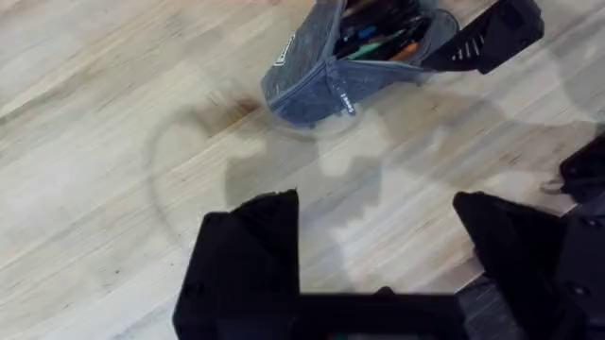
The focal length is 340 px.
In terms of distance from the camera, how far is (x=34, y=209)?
389mm

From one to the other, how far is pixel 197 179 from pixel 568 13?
21.49 inches

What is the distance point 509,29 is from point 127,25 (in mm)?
384

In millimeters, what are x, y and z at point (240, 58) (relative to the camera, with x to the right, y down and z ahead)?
(-71, -138, 410)

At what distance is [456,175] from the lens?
1.535 ft

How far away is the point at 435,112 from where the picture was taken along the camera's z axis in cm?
45.5

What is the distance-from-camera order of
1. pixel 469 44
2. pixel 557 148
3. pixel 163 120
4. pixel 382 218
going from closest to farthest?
pixel 469 44
pixel 163 120
pixel 382 218
pixel 557 148

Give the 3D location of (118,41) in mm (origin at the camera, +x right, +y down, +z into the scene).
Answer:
(-204, -150, 388)

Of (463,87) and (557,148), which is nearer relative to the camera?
(463,87)

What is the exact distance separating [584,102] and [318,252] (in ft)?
1.43

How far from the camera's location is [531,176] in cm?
48.6

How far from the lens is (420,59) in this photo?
40.3 centimetres

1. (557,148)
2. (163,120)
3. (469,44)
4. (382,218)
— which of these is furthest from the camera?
(557,148)

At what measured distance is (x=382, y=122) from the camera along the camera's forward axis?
0.45 meters

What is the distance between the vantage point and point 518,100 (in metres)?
0.47

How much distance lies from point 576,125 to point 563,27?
136 millimetres

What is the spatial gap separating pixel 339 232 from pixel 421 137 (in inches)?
6.52

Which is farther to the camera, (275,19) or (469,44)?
(275,19)

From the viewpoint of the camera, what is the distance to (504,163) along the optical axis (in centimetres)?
47.8

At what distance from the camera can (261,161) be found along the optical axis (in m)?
0.42

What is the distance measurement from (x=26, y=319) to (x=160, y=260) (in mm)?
161

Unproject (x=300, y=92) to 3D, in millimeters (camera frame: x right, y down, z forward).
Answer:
(0, -84, 353)

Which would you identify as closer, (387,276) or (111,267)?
(111,267)
